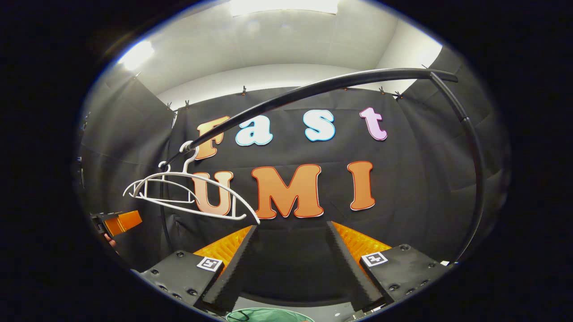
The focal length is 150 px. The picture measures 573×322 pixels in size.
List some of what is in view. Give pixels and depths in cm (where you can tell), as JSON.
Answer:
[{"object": "upright post", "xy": [479, 180]}, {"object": "hamper", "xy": [269, 315]}, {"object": "rail", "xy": [313, 90], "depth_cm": 14.9}]

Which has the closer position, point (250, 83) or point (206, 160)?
point (206, 160)

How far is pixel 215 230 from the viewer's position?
0.76 m

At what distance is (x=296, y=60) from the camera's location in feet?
5.58

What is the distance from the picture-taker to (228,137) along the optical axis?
0.88m

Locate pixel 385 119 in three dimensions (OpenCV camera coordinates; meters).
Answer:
(0.728, -0.381, 0.850)

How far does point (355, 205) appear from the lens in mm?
721

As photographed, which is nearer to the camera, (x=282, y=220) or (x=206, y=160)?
(x=282, y=220)

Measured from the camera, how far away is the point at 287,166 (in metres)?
0.80

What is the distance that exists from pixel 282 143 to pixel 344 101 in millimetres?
604

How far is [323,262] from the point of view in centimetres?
63.2

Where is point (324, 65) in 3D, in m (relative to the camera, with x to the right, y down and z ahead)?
(0.599, -1.855, 1.782)

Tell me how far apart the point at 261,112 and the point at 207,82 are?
7.930 ft

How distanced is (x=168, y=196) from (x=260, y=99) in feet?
3.50

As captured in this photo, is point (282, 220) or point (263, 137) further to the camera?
point (263, 137)

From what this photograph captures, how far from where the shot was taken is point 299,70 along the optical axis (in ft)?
5.66

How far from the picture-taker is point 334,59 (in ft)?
5.39

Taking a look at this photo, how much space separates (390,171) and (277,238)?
0.82 meters
